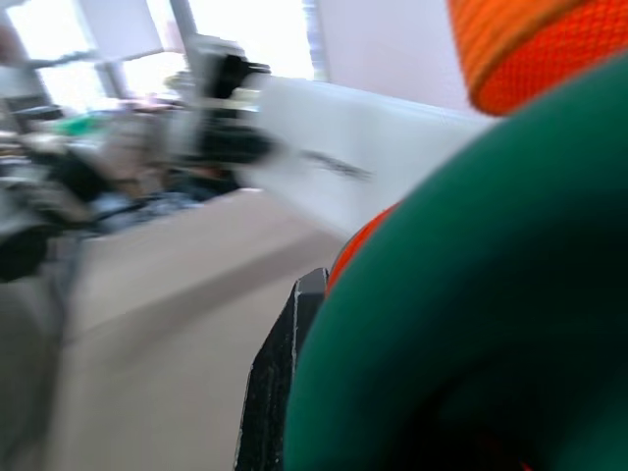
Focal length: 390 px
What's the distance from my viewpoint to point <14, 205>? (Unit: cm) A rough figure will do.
34cm.
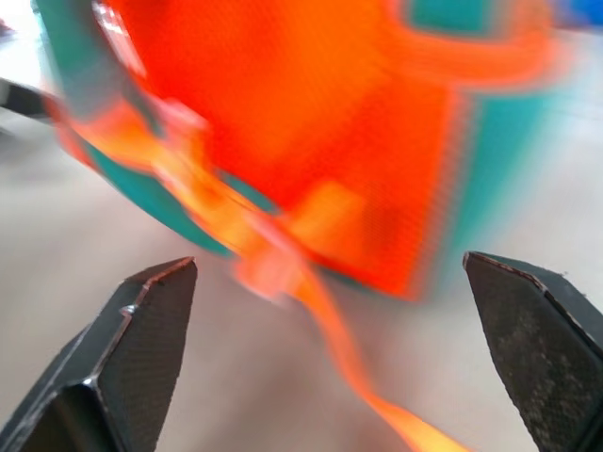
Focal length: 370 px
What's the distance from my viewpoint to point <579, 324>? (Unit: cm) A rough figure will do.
6cm.
